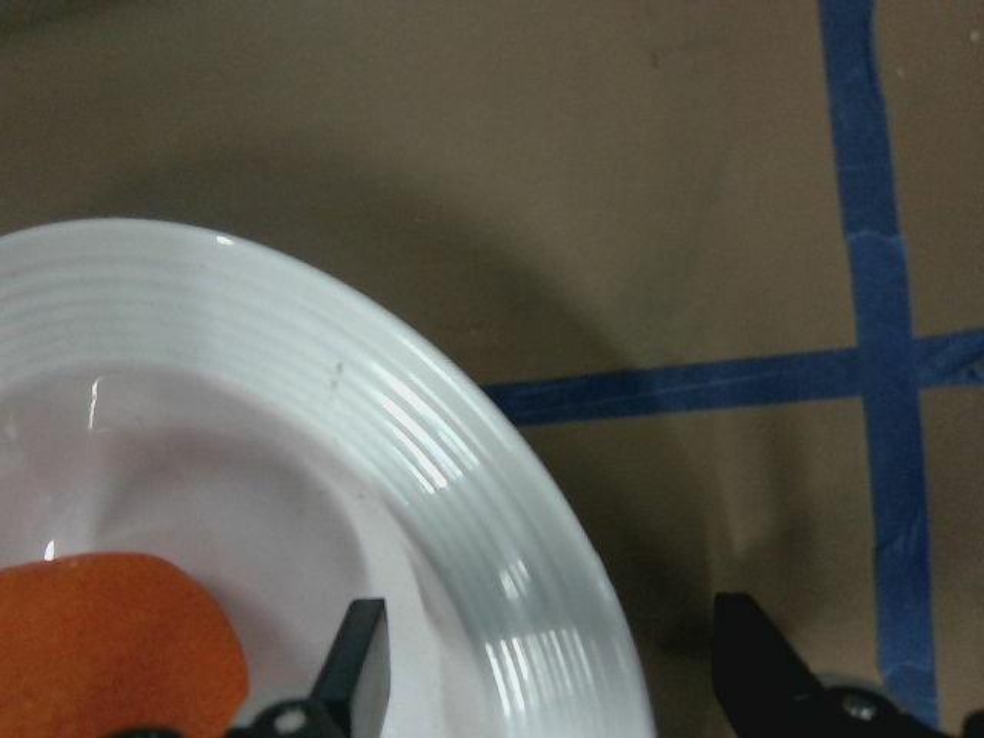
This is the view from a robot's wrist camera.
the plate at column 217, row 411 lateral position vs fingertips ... left: 0.072 meters
